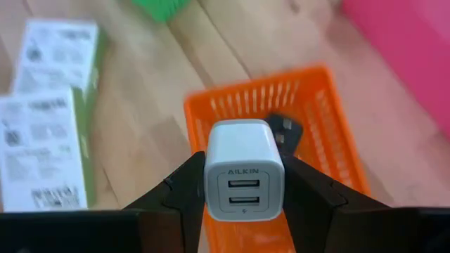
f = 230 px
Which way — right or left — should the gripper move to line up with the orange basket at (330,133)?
right

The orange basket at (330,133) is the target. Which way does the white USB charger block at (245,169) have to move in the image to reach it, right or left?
right

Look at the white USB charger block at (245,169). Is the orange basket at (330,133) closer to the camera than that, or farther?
farther

